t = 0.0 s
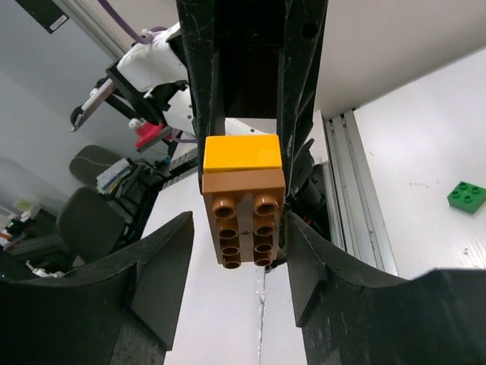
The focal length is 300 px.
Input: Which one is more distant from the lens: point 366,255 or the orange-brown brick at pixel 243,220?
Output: point 366,255
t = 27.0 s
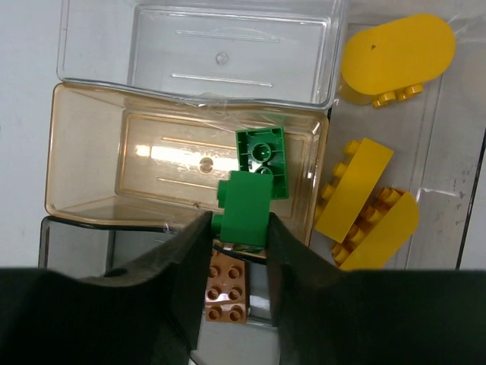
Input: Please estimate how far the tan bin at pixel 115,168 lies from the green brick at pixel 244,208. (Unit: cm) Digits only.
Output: 15.2
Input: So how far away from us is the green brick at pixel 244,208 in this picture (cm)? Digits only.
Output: 12.7
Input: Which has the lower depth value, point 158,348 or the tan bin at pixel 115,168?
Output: point 158,348
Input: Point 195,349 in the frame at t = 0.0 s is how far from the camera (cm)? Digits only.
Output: 51.5
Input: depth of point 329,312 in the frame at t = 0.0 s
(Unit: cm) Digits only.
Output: 6.2
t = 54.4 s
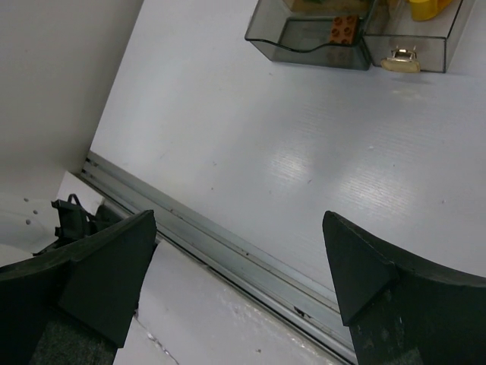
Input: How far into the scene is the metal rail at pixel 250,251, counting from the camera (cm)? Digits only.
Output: 41.5
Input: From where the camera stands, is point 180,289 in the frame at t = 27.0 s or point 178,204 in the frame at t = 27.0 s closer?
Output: point 180,289 in the frame at t = 27.0 s
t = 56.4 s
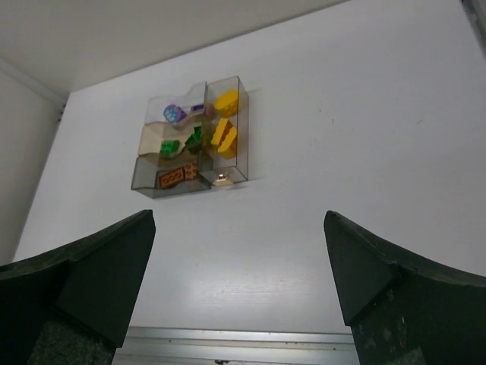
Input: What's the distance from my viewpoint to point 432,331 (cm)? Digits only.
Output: 6.3
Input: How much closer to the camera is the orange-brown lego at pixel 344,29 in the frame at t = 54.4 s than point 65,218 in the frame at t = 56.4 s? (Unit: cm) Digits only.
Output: 37.5
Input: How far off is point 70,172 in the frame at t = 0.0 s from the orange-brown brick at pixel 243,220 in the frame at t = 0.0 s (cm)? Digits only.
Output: 287.0
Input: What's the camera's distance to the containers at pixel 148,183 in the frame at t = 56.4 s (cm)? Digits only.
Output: 66.1
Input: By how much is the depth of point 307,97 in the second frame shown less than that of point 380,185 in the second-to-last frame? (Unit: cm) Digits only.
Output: 12.0
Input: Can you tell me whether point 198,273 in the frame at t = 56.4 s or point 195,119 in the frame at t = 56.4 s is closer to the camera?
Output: point 198,273 in the frame at t = 56.4 s
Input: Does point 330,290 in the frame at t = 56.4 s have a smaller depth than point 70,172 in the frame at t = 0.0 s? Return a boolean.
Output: true
